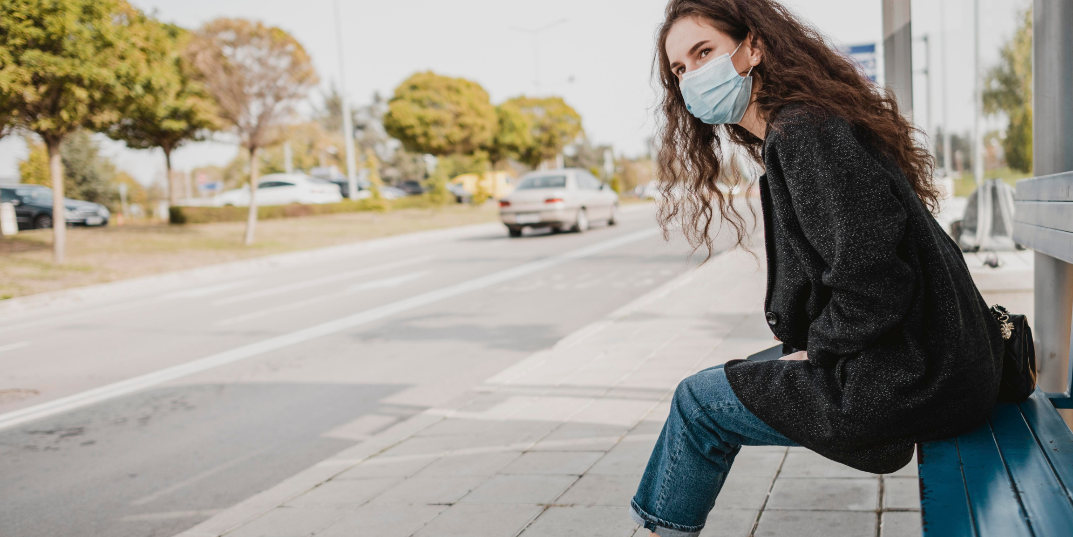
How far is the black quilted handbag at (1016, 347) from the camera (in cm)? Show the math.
Opposite edges: (1003, 306), (1012, 402)
True size ≈ 22.9 cm
Size in the image = √((1012 - 1003)² + (402 - 306)²) = 96 px
Focal length ≈ 820 px
Distance from the camera = focal length · true size / size in the image = 820 · 22.9 / 96 = 195.6 cm
